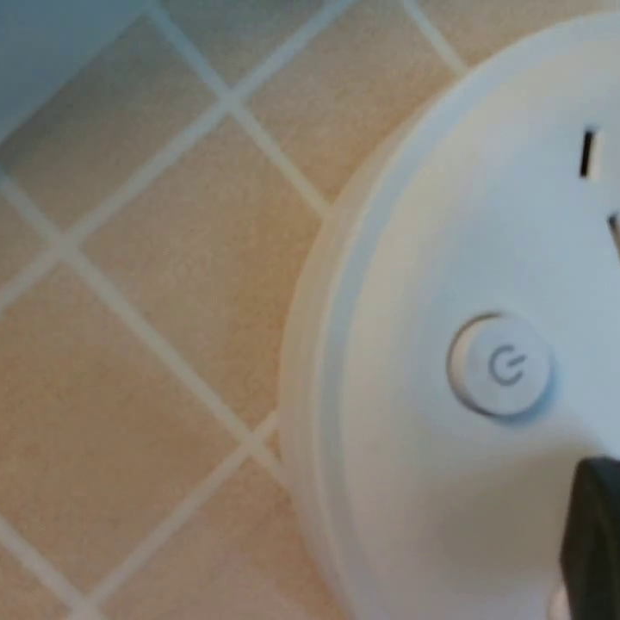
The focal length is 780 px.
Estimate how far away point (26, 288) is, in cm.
12.9
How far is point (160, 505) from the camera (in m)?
0.136
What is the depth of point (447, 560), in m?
0.119
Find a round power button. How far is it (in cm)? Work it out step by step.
Position in the image: (499, 364)
Edge pixels: (448, 365), (552, 365)
Size in the image = 552 − 448 = 104 px
Physical size ≈ 1.6 cm
Distance from the camera = focal length × physical size ÷ size in the image = 780 × 1.6 ÷ 104 = 12.0 cm
